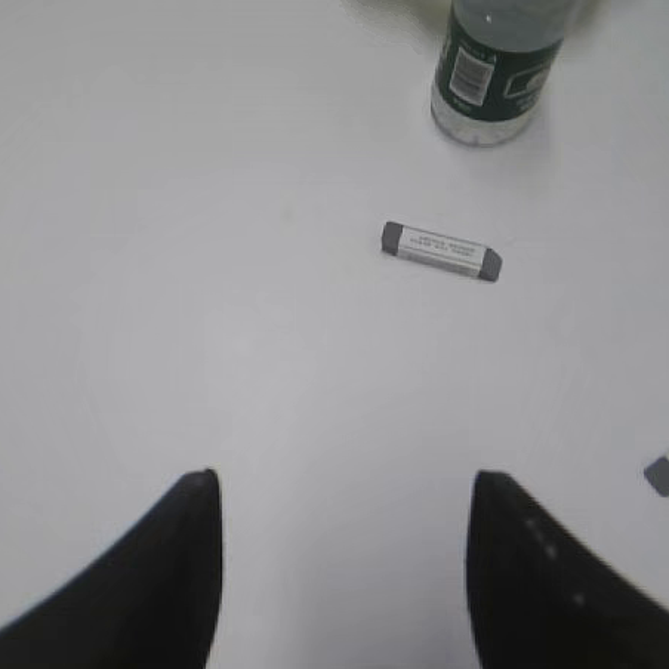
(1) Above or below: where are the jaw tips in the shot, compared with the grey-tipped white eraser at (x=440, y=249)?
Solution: below
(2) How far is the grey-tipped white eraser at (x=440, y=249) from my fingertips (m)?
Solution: 0.282 metres
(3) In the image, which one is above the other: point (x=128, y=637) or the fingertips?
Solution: the fingertips
